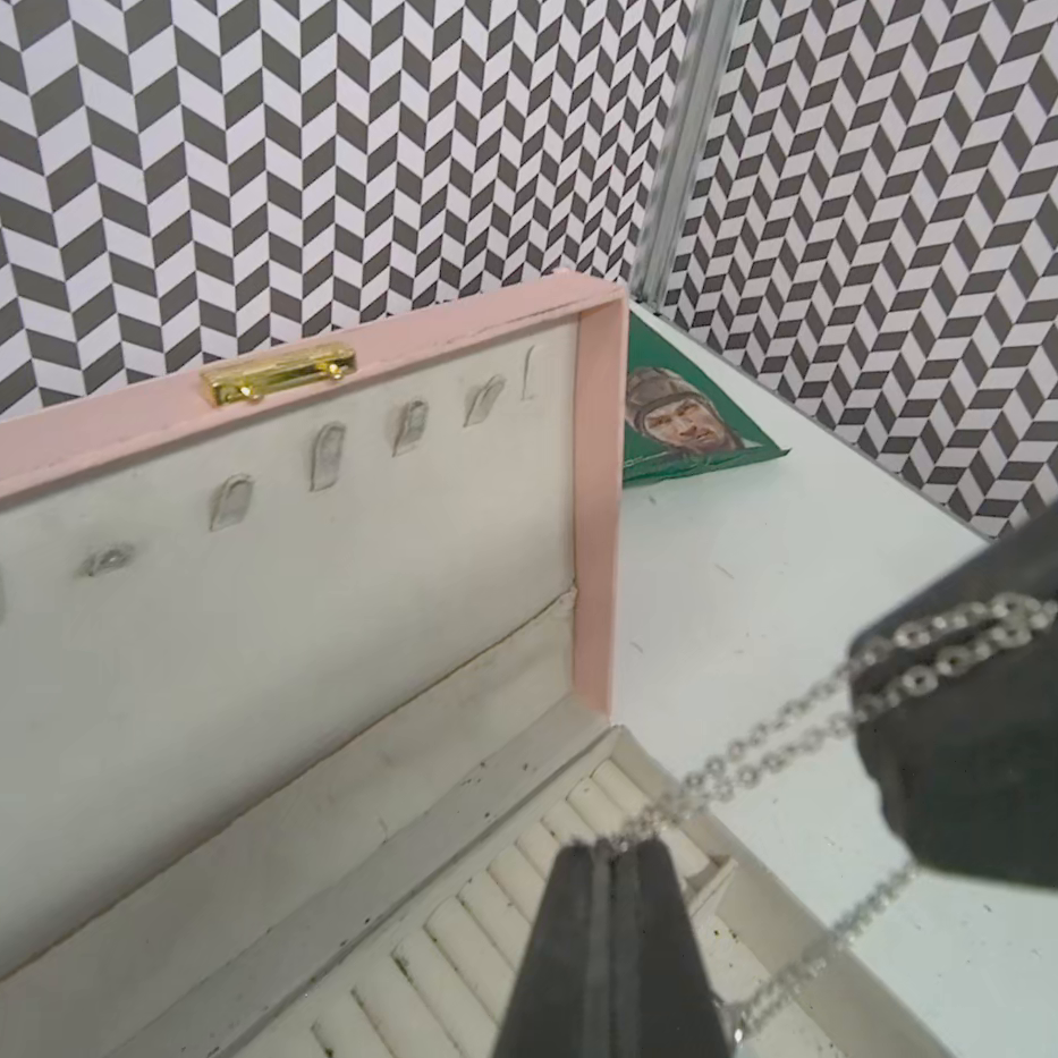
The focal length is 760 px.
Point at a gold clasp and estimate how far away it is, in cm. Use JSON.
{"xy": [252, 378], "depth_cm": 18.5}
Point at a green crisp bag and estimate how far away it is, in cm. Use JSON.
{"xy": [691, 434], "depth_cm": 60.0}
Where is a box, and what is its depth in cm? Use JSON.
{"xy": [85, 733], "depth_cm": 18.9}
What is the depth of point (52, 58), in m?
0.41
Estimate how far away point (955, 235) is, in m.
0.64
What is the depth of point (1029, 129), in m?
0.58
